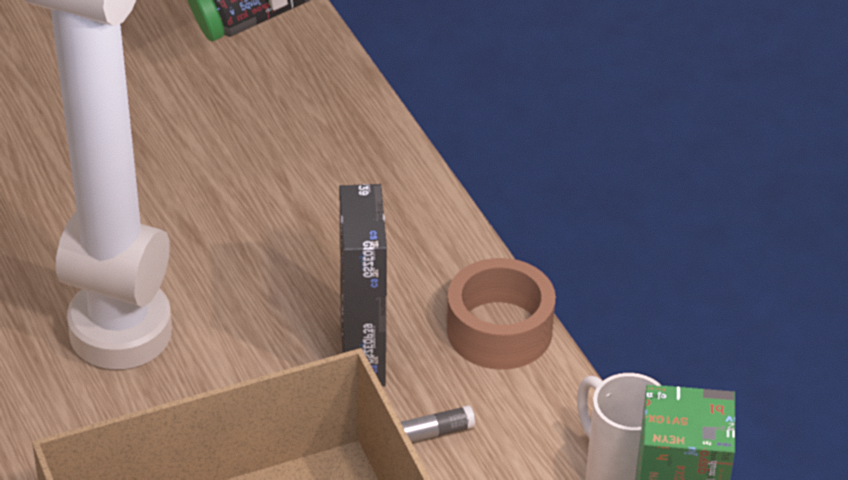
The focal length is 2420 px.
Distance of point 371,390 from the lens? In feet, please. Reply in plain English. Depth: 7.0 ft.
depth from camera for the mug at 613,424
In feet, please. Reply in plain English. That's 6.9 ft.
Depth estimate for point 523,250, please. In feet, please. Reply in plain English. 11.3 ft from the camera.
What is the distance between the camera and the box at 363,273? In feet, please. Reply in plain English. Roughly 7.1 ft.
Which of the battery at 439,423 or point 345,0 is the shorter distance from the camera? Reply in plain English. The battery at 439,423, it seems.
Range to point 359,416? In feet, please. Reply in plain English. That's 7.2 ft.
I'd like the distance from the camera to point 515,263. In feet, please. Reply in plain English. 7.6 ft from the camera.
